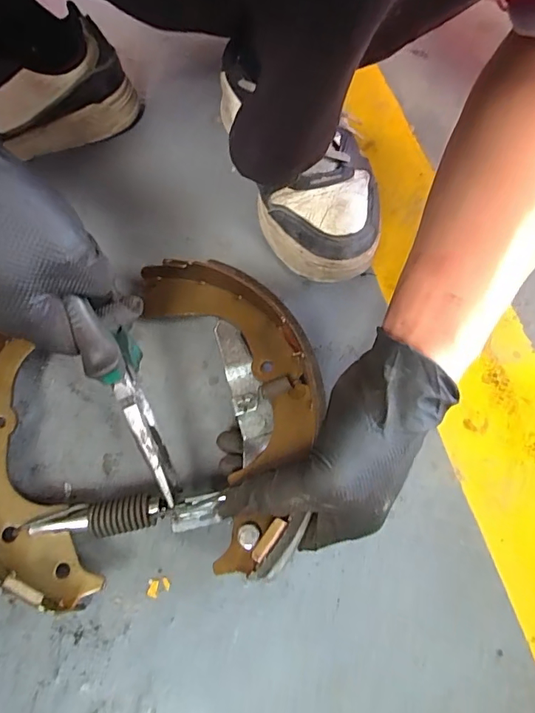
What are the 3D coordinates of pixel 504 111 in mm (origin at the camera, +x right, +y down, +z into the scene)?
(140, -146, 272)

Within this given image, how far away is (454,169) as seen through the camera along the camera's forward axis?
28.5 centimetres

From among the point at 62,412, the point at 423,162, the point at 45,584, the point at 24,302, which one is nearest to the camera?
the point at 24,302

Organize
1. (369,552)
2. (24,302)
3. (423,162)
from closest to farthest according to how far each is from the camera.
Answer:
(24,302) → (369,552) → (423,162)

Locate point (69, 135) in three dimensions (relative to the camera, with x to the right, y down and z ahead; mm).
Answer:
(-210, -234, 468)

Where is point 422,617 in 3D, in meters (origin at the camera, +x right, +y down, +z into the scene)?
(0.098, 0.166, 0.306)

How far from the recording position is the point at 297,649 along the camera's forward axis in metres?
0.30

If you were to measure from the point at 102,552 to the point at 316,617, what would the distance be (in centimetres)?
14.7

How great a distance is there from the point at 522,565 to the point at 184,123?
514 millimetres

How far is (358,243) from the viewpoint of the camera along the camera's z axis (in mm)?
375

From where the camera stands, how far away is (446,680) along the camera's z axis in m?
0.29

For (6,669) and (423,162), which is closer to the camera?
(6,669)

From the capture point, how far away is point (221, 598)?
0.31 metres

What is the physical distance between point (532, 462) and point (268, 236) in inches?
10.90

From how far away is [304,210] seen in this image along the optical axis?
14.86 inches

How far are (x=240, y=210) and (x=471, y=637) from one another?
1.242 feet

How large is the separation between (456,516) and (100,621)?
24.7cm

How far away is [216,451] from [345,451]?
12.6 centimetres

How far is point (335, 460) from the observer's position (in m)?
0.25

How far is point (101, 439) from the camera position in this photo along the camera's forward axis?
1.136 ft

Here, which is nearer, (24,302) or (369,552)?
(24,302)

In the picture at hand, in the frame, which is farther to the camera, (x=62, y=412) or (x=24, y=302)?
(x=62, y=412)

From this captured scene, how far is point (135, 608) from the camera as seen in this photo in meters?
0.30
